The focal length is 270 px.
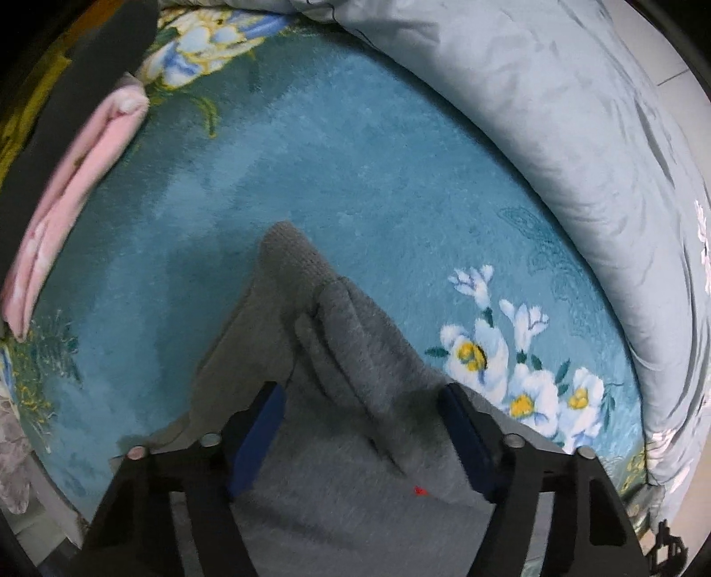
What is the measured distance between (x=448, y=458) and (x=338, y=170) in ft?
0.587

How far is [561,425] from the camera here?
0.169 meters

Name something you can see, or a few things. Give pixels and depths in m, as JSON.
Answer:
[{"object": "teal floral blanket", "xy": [311, 156], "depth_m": 0.149}, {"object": "grey knitted garment", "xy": [338, 320], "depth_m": 0.128}]

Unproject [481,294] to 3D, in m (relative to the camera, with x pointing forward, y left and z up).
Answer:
(0.160, -0.077, 0.010)

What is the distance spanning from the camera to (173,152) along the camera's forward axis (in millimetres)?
140

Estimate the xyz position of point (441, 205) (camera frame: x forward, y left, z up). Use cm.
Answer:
(15.7, -5.2, 6.5)

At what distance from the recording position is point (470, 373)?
16.1 centimetres

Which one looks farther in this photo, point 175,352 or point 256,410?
point 175,352

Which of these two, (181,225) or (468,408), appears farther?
(181,225)

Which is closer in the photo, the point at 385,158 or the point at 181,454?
the point at 181,454

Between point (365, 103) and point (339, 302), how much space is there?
0.143 m

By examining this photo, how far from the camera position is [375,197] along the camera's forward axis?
153mm

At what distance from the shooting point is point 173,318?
14.2 centimetres

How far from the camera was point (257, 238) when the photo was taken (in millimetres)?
148

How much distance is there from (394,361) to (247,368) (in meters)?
0.079

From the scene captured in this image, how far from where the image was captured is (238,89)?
0.466 ft

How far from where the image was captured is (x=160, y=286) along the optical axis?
0.464 feet

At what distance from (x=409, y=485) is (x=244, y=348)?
0.125 metres
